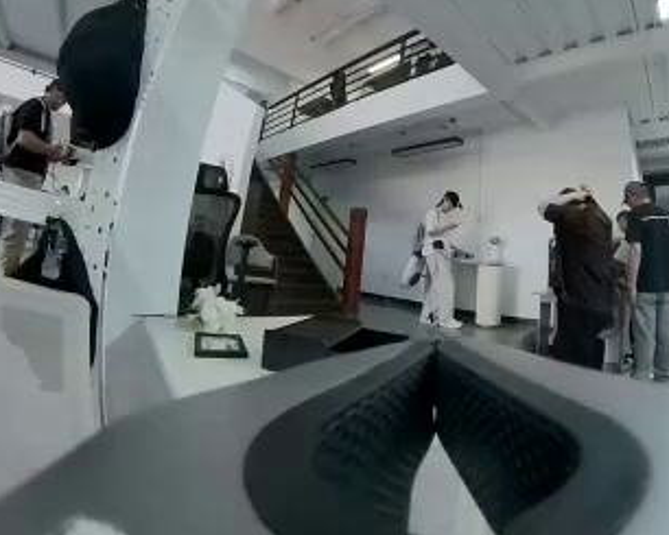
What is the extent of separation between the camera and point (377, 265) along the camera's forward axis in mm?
4932

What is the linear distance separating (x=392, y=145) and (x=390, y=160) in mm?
319

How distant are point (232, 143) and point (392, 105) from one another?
1823mm

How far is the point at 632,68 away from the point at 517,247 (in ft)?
7.694

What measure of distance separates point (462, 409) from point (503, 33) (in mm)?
2903

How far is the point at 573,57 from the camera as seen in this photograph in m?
1.828

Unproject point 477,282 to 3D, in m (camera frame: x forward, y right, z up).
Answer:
(3.405, 1.532, -0.218)

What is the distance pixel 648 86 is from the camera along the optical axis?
1.962 m

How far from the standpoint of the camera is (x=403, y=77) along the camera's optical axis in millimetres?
3605

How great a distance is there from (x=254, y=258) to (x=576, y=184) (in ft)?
11.171

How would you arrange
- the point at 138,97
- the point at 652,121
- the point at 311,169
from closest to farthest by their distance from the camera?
the point at 138,97 < the point at 652,121 < the point at 311,169

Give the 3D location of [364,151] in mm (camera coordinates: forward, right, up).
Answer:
(4878, 404, 1774)

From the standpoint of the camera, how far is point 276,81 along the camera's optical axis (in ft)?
19.452

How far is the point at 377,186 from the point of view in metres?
4.943

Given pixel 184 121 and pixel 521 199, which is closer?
pixel 184 121

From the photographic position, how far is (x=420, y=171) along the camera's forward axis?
4381 millimetres

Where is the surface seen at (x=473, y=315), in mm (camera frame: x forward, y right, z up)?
(3810, 1634, -643)

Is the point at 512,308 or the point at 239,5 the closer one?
the point at 239,5

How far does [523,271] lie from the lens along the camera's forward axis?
3372mm

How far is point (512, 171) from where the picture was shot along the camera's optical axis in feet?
11.194

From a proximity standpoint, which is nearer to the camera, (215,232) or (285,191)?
(215,232)

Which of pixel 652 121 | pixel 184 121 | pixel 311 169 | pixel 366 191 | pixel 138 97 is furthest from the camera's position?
pixel 311 169

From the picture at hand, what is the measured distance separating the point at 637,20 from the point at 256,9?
5.988m
